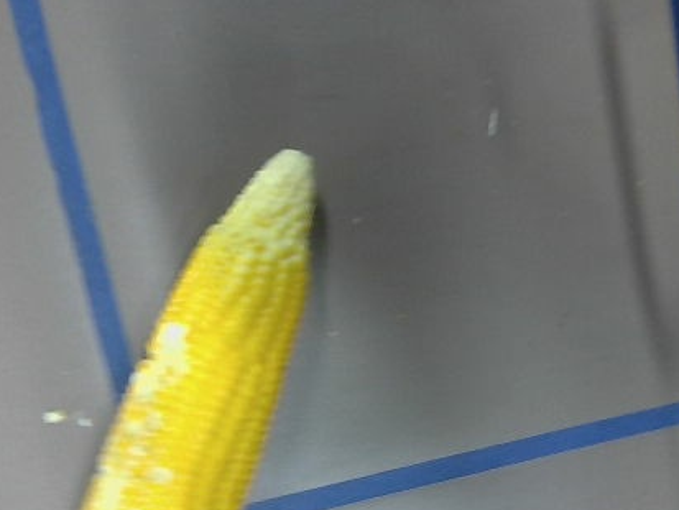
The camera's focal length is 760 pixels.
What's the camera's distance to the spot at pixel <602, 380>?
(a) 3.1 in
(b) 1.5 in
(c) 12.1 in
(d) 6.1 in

c

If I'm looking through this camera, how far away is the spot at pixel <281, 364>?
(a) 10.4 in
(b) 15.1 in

a

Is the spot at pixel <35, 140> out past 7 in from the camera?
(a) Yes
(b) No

a

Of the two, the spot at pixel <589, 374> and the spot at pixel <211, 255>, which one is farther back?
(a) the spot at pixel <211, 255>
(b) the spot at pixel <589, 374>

b

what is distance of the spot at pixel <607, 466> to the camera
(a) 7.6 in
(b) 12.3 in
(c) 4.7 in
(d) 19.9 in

b

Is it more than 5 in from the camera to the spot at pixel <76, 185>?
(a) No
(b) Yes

b

